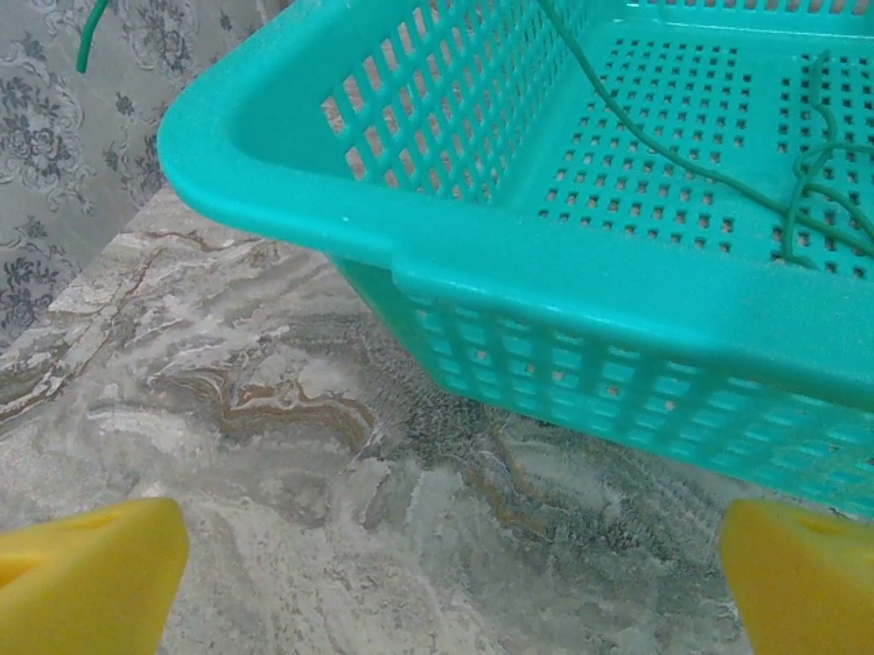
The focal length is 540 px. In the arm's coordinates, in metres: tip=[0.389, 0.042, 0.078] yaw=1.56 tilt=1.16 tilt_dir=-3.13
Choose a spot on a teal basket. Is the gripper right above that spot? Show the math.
Teal basket: pixel (575, 283)
Spot straight below the gripper: (468, 615)
Gap right in the image ≈ 0.018 m
Gap up in the image ≈ 0.011 m
Image right, in the arm's axes = (cos(yaw), sin(yaw)) = (cos(1.56), sin(1.56)) = (0.011, 1.000)
Image up, in the arm's axes = (-sin(yaw), cos(yaw)) = (-1.000, 0.011)
Move = gap right × image right + gap up × image up = 0.018 × (0.011, 1.000) + 0.011 × (-1.000, 0.011) = (-0.011, 0.018) m
New position = tip + move = (0.389, 0.042) + (-0.011, 0.018) = (0.378, 0.060) m
Distance to move = √((-0.011)² + 0.018²) = 0.021 m
Lined up (within 0.02 m)? 0.021 ≥ 0.02, so no
